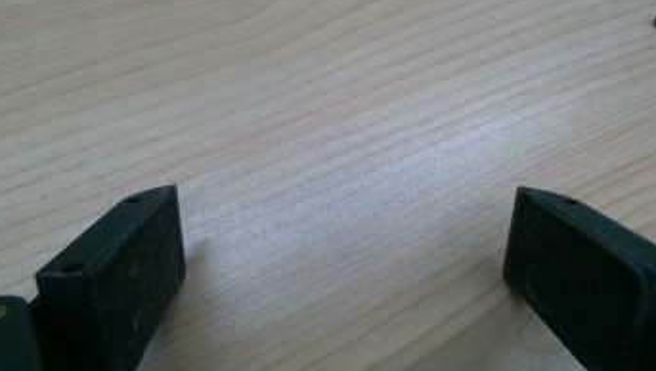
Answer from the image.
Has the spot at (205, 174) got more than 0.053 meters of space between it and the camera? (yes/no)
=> Yes.
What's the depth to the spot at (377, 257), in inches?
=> The camera is 4.2 inches from the spot at (377, 257).
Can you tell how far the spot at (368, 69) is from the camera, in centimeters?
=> 13.7 centimeters, roughly.
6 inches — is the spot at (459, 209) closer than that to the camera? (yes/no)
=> Yes.
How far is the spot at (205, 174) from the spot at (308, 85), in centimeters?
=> roughly 4.4 centimeters
